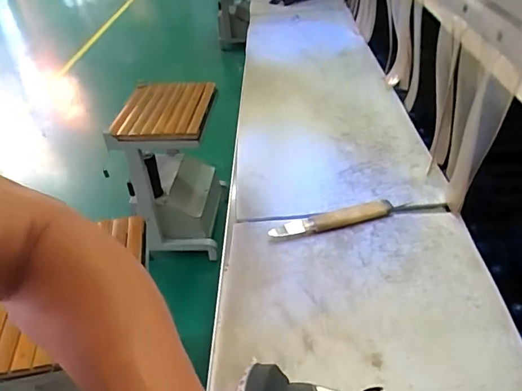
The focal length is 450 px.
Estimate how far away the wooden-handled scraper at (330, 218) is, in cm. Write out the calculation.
Edge pixels: (268, 235), (392, 205)
True span ≈ 16.6 cm
Span in the image = sqrt((392 - 268)^2 + (235 - 205)^2) = 128 px
Distance from the camera = focal length * true span / span in the image = 450 * 16.6 / 128 = 58.4 cm
